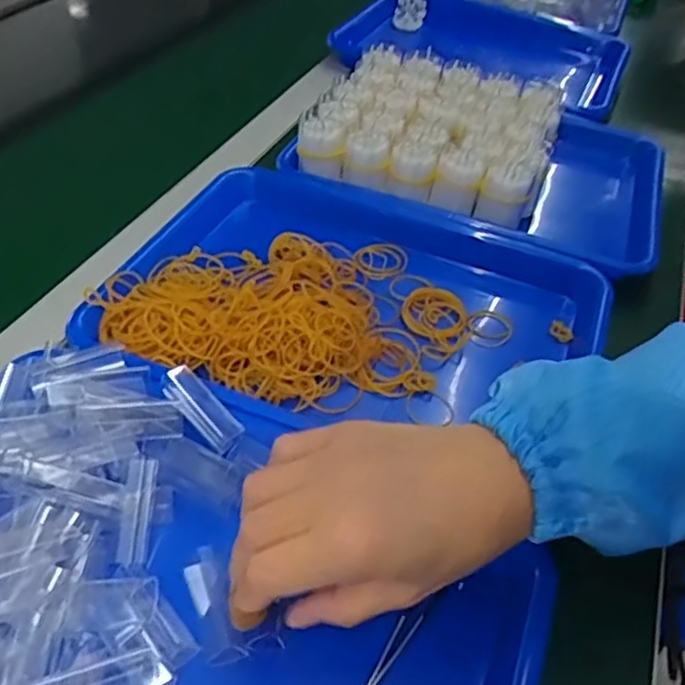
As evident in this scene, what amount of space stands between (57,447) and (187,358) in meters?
0.102

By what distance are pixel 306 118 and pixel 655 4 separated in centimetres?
75.0

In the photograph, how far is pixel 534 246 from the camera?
0.546m

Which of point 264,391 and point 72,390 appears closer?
point 72,390

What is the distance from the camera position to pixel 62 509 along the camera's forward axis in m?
0.337

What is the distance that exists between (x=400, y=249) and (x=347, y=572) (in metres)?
0.331

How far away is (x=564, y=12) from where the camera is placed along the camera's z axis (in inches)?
35.77

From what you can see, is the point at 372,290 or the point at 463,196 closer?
the point at 372,290

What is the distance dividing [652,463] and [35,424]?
307 millimetres

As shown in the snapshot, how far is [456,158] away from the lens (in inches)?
22.25

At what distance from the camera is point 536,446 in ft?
0.969

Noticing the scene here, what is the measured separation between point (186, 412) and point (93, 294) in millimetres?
121

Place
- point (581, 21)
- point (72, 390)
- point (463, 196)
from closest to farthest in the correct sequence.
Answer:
1. point (72, 390)
2. point (463, 196)
3. point (581, 21)

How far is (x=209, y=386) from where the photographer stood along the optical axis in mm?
403

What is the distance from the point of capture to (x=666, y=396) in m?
0.308

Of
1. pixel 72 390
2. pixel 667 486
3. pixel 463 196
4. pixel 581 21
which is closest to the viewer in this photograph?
pixel 667 486

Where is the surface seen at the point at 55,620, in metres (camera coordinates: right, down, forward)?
(-0.129, 0.125, 0.311)

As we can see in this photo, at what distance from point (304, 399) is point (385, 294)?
0.129m

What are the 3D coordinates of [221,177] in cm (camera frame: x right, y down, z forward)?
(-10.3, -14.0, 58.7)

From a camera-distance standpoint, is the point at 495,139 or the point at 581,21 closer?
the point at 495,139

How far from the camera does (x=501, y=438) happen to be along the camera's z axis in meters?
0.312

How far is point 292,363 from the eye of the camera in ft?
1.461

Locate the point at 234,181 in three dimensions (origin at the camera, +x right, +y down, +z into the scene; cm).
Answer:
(-9.1, -13.6, 58.3)
